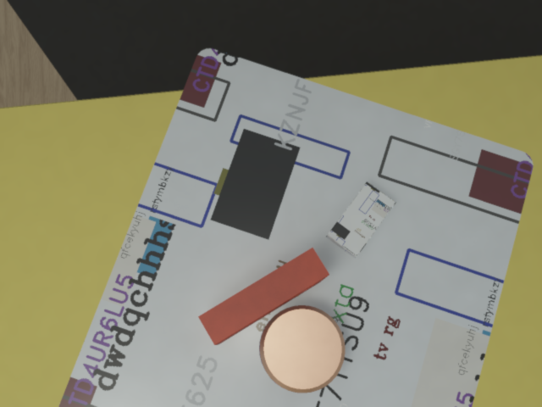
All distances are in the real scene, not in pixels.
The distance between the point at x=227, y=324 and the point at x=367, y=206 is 204 millimeters.
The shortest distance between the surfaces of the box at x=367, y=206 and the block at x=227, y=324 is 32 millimeters.
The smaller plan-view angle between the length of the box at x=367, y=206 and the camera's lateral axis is 53 degrees.
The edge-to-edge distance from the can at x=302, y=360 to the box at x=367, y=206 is 69 millimeters.
